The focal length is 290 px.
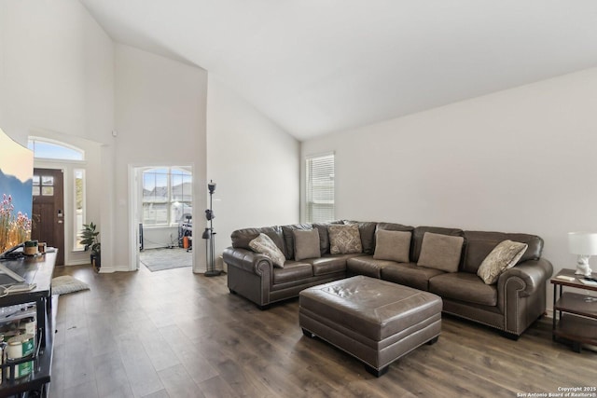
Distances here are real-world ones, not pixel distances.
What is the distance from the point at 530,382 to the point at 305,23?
387 centimetres

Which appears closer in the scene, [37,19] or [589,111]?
[589,111]

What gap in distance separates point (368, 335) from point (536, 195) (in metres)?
2.65

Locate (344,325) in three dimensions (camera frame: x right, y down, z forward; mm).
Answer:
(382, 1050, 2393)

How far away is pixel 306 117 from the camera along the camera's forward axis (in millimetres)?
5410

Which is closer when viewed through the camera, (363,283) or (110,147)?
(363,283)

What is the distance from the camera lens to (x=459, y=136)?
154 inches

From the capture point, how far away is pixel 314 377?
7.13 feet

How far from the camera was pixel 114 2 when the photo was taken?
13.4ft

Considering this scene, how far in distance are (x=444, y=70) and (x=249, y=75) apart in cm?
293

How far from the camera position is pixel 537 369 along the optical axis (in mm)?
2254

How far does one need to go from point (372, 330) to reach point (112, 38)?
6.24 meters

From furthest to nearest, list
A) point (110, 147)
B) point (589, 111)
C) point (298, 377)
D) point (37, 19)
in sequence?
point (110, 147) > point (37, 19) > point (589, 111) > point (298, 377)

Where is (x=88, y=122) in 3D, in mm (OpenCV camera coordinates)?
(-3501, -1273, 4812)

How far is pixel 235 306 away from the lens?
3.65 meters

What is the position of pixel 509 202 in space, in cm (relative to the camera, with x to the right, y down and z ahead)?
(254, 4, 348)

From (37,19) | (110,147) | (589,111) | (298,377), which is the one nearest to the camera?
(298,377)

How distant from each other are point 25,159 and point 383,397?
3.42 meters

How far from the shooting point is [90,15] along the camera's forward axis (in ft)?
15.4

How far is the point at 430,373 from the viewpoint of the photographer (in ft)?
7.29

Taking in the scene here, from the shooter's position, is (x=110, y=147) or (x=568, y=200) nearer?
(x=568, y=200)

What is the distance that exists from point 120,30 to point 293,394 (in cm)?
573

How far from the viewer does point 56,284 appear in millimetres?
4418
